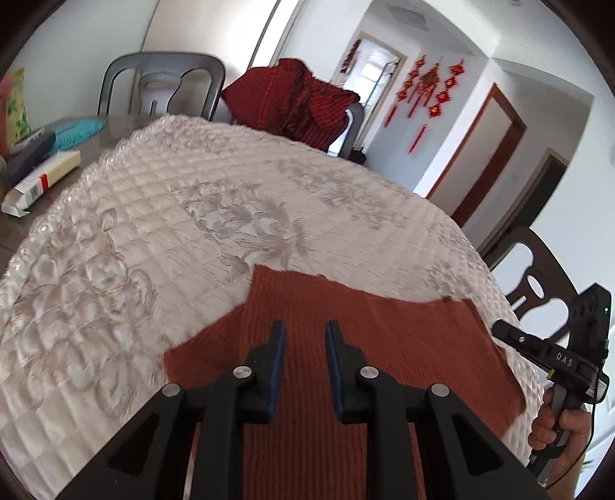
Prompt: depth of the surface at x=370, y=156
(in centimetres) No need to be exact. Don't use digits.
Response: three hundred centimetres

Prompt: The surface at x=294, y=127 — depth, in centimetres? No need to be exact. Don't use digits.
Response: sixty-five centimetres

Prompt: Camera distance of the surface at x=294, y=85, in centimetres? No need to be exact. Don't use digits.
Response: fifty-eight centimetres

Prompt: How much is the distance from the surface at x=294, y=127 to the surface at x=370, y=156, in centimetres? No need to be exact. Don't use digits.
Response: two hundred seventy-eight centimetres

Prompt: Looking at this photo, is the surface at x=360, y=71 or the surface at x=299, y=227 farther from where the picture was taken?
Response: the surface at x=360, y=71

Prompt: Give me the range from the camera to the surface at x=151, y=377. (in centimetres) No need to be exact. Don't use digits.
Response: eleven centimetres

